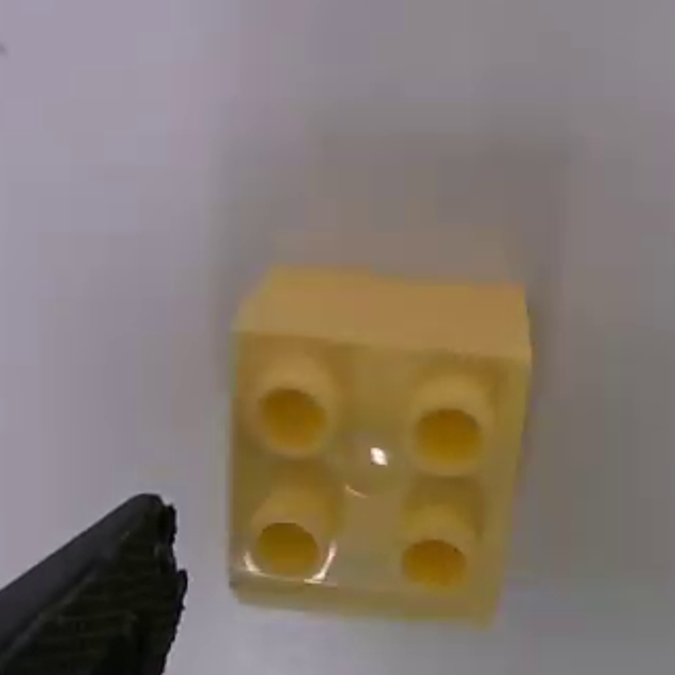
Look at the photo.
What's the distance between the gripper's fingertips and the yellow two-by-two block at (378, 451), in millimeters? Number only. 16
